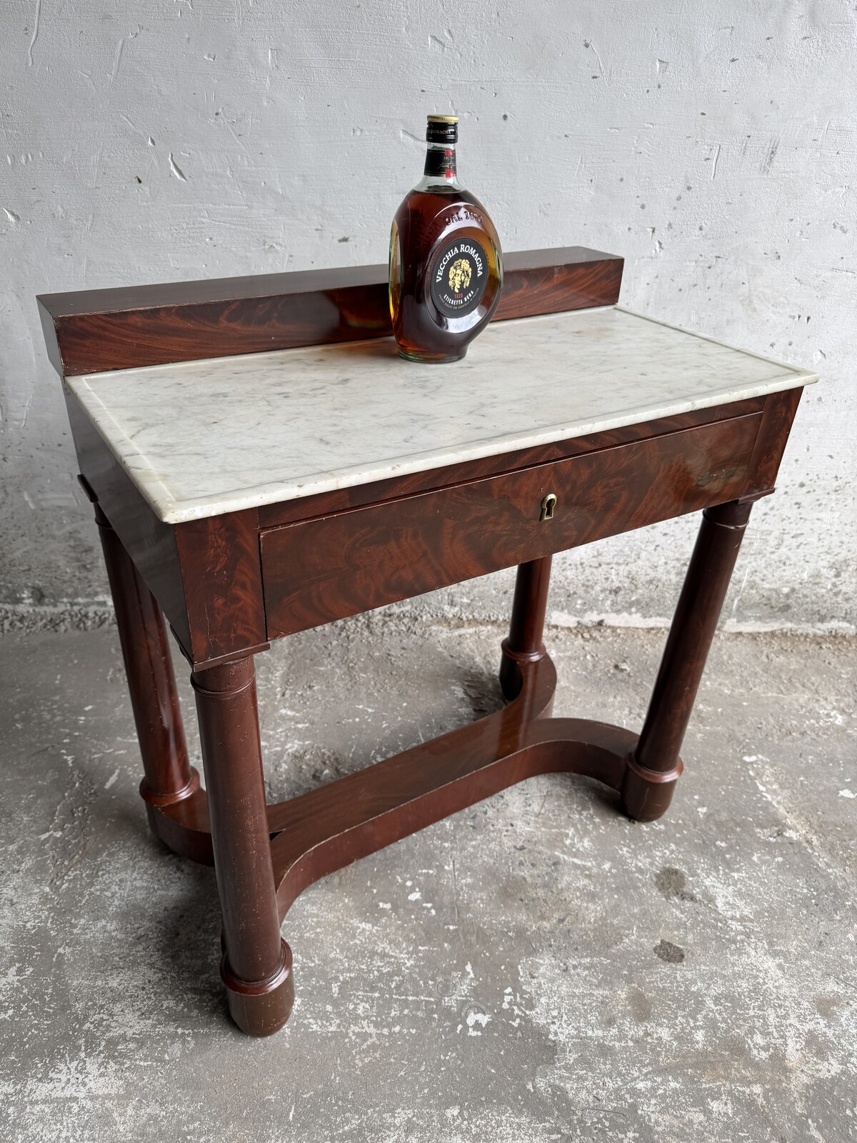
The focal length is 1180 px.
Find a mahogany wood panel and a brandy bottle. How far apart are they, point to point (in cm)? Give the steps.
Mahogany wood panel: pixel (285, 310), depth ≈ 121.8 cm
Brandy bottle: pixel (443, 257), depth ≈ 114.5 cm
Gap in the image plane ≈ 16.6 cm
Depth gap = 121.8 - 114.5 = 7.3 cm
Straight-line distance = √(gap in the image plane² + depth gap²) = √(16.6² + 7.3²) = 18.1 cm
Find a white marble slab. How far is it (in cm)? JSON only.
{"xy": [399, 405], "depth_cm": 110.3}
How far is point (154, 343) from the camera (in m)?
1.168
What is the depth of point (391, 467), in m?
0.980
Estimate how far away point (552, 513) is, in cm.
113.0
